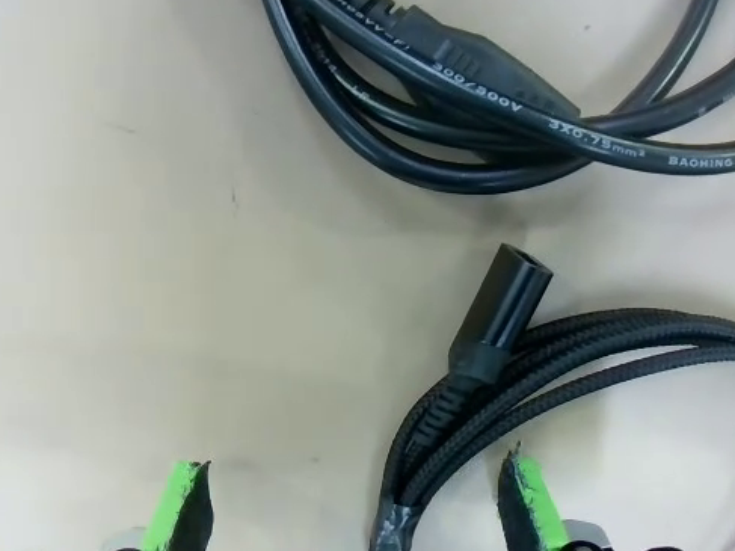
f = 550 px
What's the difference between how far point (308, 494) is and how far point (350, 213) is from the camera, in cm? 2.1
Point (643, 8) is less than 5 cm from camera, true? no
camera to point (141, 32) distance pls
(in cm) 12.4
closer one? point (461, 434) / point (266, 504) point (461, 434)
